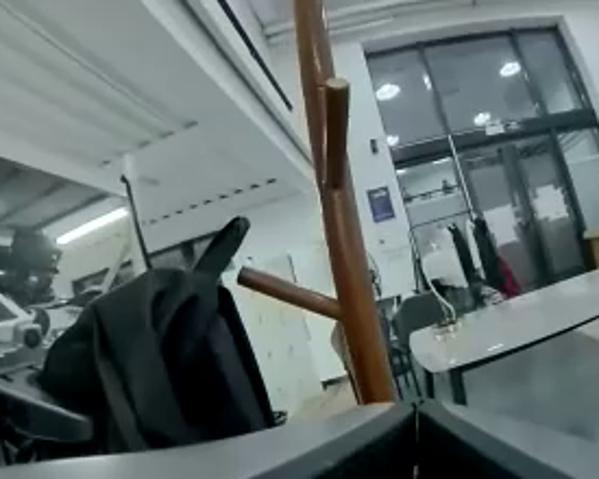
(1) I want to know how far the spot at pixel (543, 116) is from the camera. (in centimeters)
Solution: 403.3 centimeters
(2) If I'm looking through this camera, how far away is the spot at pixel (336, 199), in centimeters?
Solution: 29.0 centimeters
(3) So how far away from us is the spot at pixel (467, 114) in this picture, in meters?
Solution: 4.460 meters
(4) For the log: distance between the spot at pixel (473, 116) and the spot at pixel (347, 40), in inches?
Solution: 92.8 inches
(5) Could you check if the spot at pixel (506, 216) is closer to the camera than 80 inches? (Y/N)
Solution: N
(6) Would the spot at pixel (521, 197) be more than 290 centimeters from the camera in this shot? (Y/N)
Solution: Y
